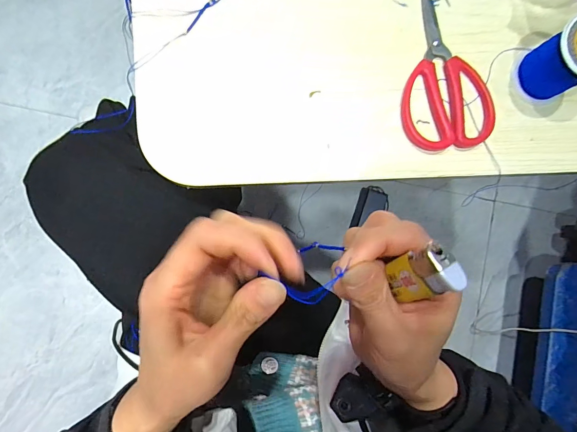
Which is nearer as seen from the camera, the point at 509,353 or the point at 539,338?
the point at 539,338

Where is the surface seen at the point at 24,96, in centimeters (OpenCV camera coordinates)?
(-57.5, -25.6, 74.6)

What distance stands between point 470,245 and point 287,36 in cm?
77.6

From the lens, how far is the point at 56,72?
76.0 cm

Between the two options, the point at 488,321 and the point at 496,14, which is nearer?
the point at 496,14

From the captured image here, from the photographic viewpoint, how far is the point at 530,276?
893 millimetres

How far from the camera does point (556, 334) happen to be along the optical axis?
75.4cm

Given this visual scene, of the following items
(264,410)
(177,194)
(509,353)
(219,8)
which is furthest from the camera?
(509,353)

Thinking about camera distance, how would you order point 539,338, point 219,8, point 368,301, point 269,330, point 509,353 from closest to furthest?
point 368,301, point 219,8, point 269,330, point 539,338, point 509,353

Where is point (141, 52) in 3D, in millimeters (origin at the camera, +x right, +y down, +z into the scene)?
(-131, -142, 312)

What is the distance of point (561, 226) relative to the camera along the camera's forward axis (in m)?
0.941

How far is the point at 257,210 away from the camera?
0.821 m

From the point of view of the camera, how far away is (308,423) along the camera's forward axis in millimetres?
276

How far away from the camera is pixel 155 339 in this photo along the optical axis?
160 mm

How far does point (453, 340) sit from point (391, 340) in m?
0.853

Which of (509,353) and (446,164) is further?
(509,353)

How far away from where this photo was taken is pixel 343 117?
33.4cm

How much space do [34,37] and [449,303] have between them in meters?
0.963

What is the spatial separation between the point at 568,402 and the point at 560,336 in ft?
0.450

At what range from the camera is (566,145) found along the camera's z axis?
37.1 centimetres

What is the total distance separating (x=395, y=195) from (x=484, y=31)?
55.6 centimetres

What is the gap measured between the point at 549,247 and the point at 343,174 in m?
0.870

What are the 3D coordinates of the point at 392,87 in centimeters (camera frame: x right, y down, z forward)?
(9.5, -11.7, 34.4)
